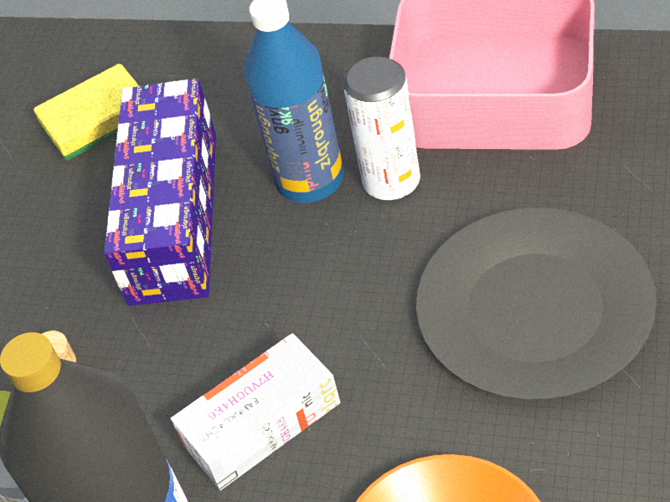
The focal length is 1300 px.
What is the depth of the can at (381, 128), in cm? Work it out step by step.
Physical span ≈ 5.2 cm
Opposite edges: (353, 133), (412, 123)
Span in pixels = √((412 - 353)² + (133 - 123)²) = 60 px
Distance from the camera = focal length · physical span / span in pixels = 1300 · 5.2 / 60 = 112.7 cm
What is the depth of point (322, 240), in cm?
115.8
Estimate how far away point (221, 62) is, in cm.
132.4
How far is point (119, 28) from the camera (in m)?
1.38
